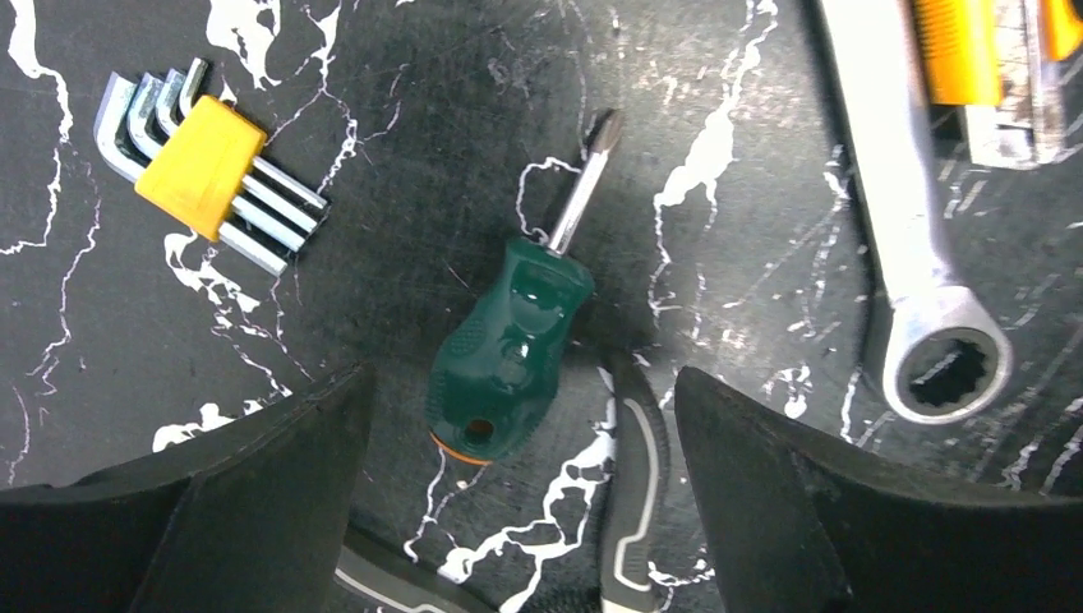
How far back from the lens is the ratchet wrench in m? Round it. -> 0.15
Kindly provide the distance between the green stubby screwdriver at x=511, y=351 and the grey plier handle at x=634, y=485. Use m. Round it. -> 0.07
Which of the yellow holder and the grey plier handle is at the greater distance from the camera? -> grey plier handle
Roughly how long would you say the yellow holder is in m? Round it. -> 0.03
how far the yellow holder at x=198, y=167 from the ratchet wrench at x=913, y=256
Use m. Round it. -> 0.19
